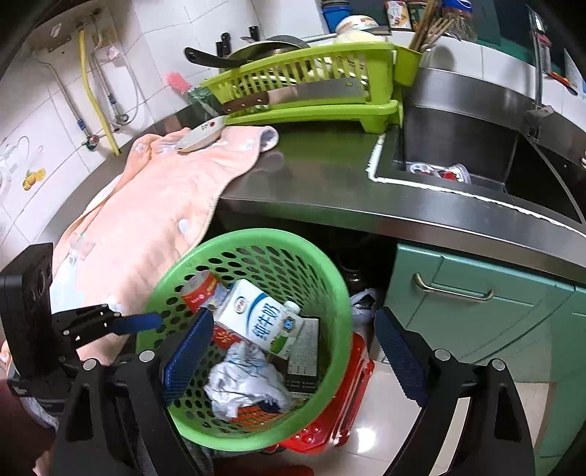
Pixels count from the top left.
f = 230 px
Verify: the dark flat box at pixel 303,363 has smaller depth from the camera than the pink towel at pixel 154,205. Yes.
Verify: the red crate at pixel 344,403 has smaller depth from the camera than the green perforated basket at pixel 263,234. No.
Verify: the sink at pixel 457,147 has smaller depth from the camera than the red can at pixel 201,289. No.
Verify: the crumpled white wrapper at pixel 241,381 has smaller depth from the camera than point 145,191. Yes.
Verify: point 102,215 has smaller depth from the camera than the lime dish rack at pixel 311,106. No.
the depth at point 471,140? Its depth is about 42.0 centimeters.
